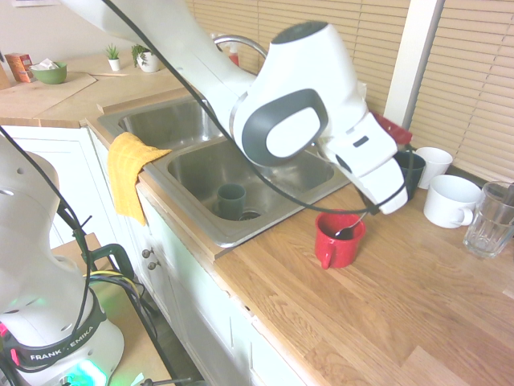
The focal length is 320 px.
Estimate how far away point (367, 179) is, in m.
0.404
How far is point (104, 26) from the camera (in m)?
0.279
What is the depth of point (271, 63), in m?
0.361
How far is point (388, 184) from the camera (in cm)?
40.5
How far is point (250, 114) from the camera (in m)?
0.358
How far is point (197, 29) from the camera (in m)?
0.390
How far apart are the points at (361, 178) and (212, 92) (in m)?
0.233
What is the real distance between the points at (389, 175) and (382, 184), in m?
0.014
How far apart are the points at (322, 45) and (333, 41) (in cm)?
1.6
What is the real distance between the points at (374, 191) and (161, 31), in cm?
31.4
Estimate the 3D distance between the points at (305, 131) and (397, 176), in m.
0.138
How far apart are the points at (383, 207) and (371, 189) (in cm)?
3.6
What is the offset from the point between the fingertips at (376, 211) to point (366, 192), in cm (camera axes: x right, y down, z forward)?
-5.8, -3.5, -11.6
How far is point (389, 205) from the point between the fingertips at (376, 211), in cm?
15.4
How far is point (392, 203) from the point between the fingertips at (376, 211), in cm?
15.5
